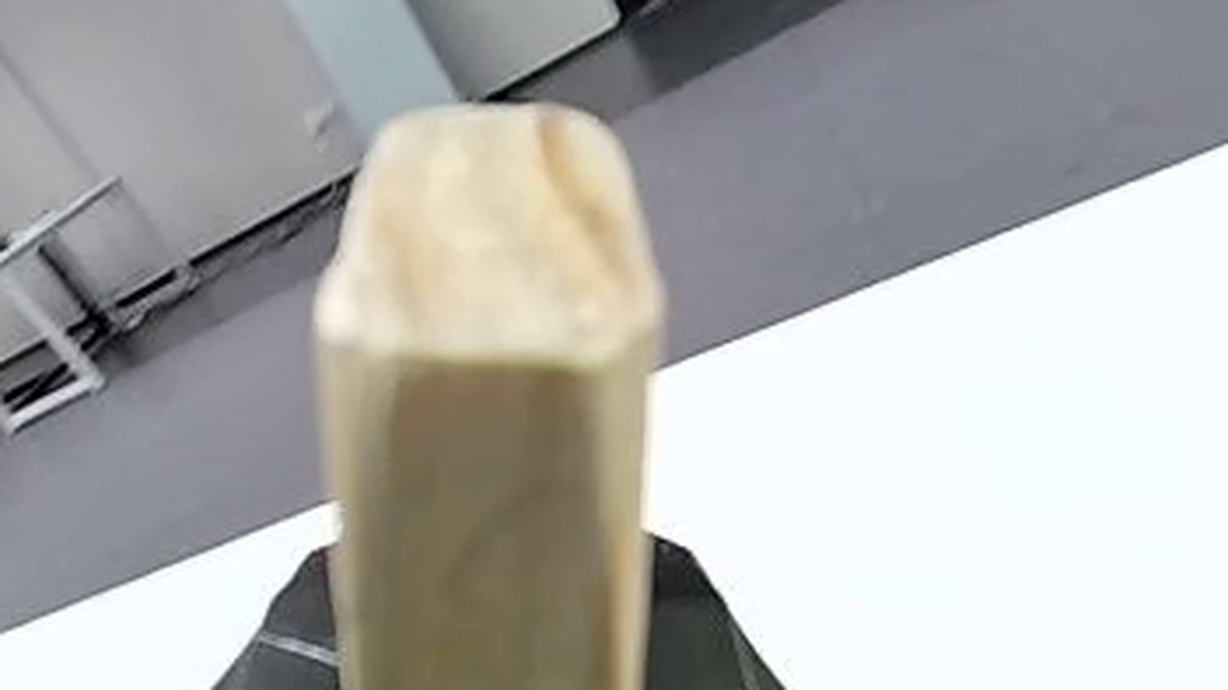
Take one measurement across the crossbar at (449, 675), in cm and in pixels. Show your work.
Actual size ~ 1.6 cm
Endpoints: (341, 675), (641, 675)
Apparent size = 641 - 341 = 300 px
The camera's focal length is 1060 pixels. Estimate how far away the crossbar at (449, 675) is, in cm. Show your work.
Depth = focal length * actual size / apparent size = 1060 * 1.6 / 300 = 5.7 cm
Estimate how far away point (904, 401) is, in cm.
34.8
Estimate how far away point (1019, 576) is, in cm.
26.3
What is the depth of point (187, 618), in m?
0.502
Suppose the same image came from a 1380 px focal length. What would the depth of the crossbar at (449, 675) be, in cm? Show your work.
Depth = focal length * actual size / apparent size = 1380 * 1.6 / 300 = 7.4 cm
